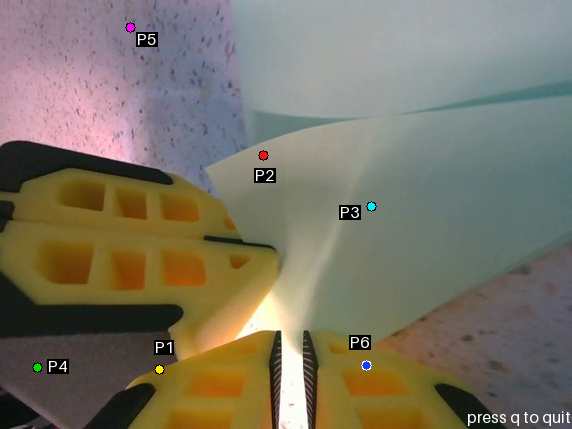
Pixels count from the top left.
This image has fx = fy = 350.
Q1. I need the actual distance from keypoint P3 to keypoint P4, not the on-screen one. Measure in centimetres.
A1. 6.9

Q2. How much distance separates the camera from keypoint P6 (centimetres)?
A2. 6.9

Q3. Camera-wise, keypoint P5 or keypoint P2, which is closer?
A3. keypoint P2

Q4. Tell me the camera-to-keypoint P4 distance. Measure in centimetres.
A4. 5.9

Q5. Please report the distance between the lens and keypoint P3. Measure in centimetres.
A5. 7.6

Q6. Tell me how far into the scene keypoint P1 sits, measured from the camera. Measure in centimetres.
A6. 6.8

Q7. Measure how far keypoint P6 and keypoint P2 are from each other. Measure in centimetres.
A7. 5.3

